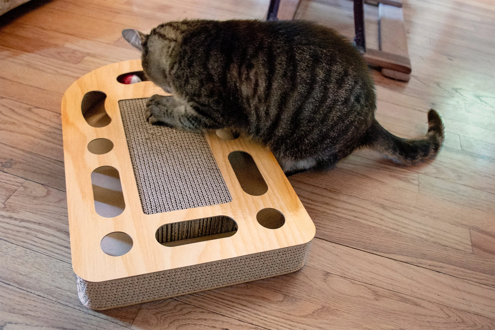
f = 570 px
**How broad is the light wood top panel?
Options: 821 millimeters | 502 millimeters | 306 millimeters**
306 millimeters

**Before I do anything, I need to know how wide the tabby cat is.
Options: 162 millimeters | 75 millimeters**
162 millimeters

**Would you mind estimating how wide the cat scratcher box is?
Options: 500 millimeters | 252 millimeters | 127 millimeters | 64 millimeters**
252 millimeters

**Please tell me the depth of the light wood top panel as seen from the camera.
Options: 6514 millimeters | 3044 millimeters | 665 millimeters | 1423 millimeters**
665 millimeters

